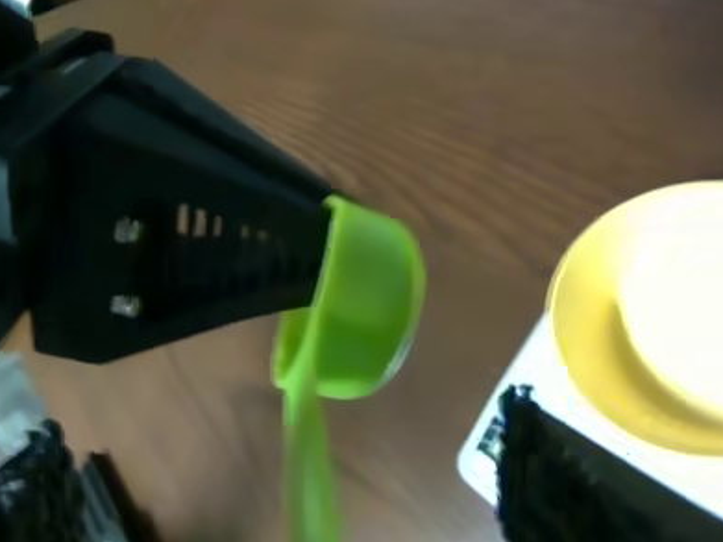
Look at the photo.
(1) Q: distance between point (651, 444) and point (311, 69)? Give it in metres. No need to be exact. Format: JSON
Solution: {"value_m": 0.49}
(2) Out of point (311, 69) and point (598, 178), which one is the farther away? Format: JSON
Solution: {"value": "point (311, 69)"}
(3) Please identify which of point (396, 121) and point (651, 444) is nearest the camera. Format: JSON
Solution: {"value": "point (651, 444)"}
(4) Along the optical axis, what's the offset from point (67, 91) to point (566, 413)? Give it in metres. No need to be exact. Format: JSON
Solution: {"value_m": 0.24}
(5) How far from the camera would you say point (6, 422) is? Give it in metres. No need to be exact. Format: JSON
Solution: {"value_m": 0.94}
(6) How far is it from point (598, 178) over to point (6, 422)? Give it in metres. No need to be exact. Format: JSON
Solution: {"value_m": 0.97}
